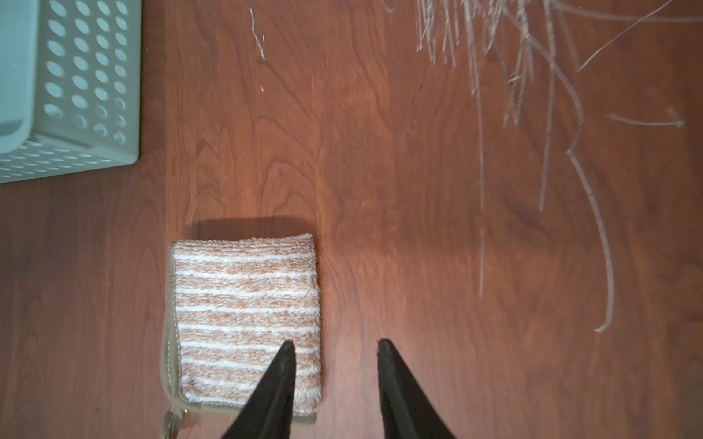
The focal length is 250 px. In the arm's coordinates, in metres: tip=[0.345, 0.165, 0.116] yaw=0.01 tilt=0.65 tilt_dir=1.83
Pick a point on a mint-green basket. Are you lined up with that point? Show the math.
Mint-green basket: pixel (69, 43)
Going straight down, the gripper lands at: (366, 308)
Error right in the image ≈ -0.226 m
Error up in the image ≈ 0.190 m
Image right, in the arm's axes = (cos(yaw), sin(yaw)) = (cos(0.01), sin(0.01)) = (1.000, 0.010)
Image up, in the arm's axes = (-sin(yaw), cos(yaw)) = (-0.010, 1.000)
Move = error right * image right + error up * image up = -0.226 * (1.000, 0.010) + 0.190 * (-0.010, 1.000) = (-0.228, 0.188) m
Target = tip + move = (0.345, 0.165) + (-0.228, 0.188) = (0.117, 0.353) m
Distance to move = sqrt((-0.228)^2 + 0.188^2) = 0.296 m
Lined up (within 0.02 m)? 0.296 >= 0.02, so no
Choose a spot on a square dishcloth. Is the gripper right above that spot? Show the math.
Square dishcloth: pixel (242, 290)
Going straight down, the gripper lands at: (366, 308)
Error right in the image ≈ -0.099 m
Error up in the image ≈ 0.011 m
Image right, in the arm's axes = (cos(yaw), sin(yaw)) = (cos(0.01), sin(0.01)) = (1.000, 0.010)
Image up, in the arm's axes = (-sin(yaw), cos(yaw)) = (-0.010, 1.000)
Move = error right * image right + error up * image up = -0.099 * (1.000, 0.010) + 0.011 * (-0.010, 1.000) = (-0.099, 0.010) m
Target = tip + move = (0.345, 0.165) + (-0.099, 0.010) = (0.246, 0.175) m
Distance to move = sqrt((-0.099)^2 + 0.010^2) = 0.100 m
Lined up (within 0.02 m)? 0.100 >= 0.02, so no
